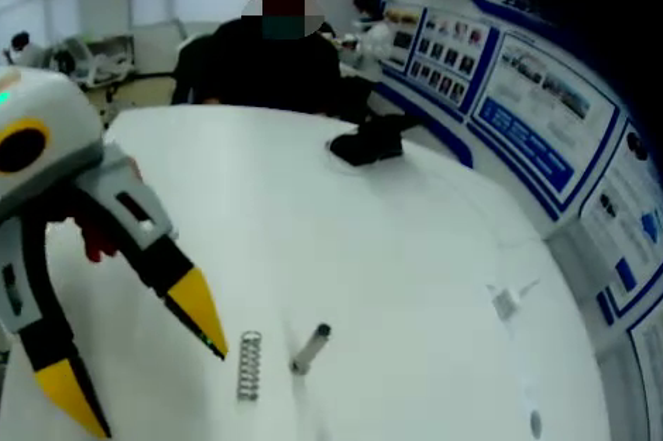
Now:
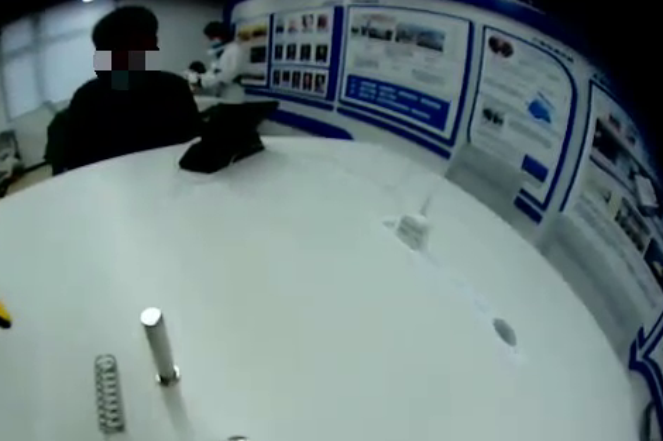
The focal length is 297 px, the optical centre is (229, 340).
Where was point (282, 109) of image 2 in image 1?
[414, 101]
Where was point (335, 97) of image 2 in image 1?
[467, 112]
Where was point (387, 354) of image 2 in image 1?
[452, 407]
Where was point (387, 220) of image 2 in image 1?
[490, 283]
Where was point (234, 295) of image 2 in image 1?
[364, 311]
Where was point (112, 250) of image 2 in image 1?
[261, 218]
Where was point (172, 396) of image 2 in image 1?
[299, 384]
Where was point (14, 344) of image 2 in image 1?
hidden
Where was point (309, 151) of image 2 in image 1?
[441, 173]
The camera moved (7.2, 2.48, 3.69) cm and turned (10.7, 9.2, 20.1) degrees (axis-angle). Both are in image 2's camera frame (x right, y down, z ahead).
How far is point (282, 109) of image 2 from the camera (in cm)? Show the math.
Match in image 1: (414, 101)
Lens distortion: too large to triangulate
Depth ≈ 255.0 cm
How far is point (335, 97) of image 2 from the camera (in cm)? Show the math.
Match in image 1: (467, 112)
Lens distortion: too large to triangulate
Depth ≈ 187.2 cm
